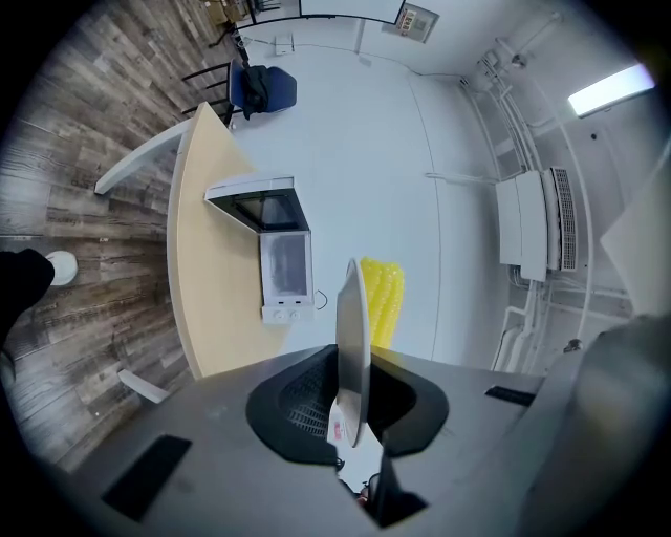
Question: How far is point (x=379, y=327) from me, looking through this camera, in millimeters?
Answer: About 119 mm from the camera.

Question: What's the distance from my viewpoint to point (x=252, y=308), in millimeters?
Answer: Looks like 567 mm.

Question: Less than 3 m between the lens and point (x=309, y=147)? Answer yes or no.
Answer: Yes.

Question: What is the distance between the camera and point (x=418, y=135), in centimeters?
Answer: About 115.7 cm.

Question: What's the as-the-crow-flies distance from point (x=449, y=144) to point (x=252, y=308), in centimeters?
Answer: Looks like 214.8 cm.

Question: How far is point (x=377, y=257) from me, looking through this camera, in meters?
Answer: I'd say 1.221 m.

